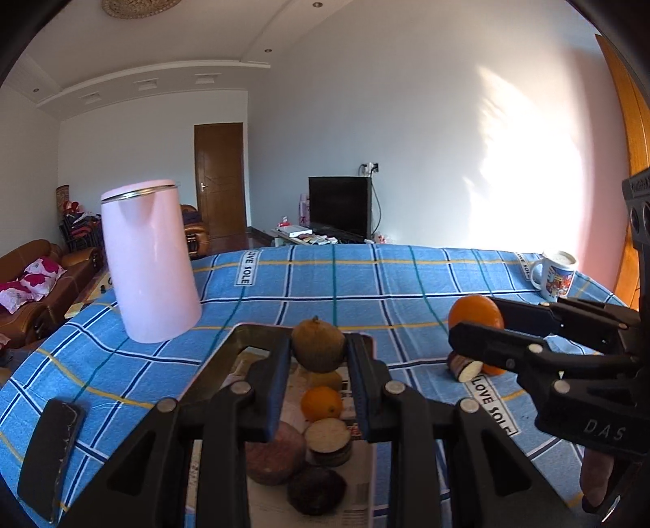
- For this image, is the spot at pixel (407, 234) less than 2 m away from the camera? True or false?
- true
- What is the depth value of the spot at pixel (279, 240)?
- 2.44 m, roughly.
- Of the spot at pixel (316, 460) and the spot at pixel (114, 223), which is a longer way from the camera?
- The spot at pixel (114, 223) is further.
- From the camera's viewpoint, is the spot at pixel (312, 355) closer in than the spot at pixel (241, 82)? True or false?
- true
